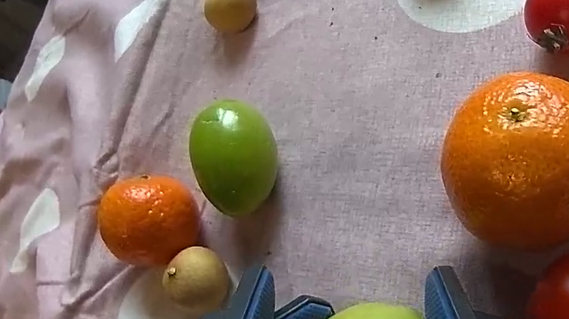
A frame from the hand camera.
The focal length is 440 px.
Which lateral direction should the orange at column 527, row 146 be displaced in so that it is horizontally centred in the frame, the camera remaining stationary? left
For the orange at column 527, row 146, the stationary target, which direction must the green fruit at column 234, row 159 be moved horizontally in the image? right
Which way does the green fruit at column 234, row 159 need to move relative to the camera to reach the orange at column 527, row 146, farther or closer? closer
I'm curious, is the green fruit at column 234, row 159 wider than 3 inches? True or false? false
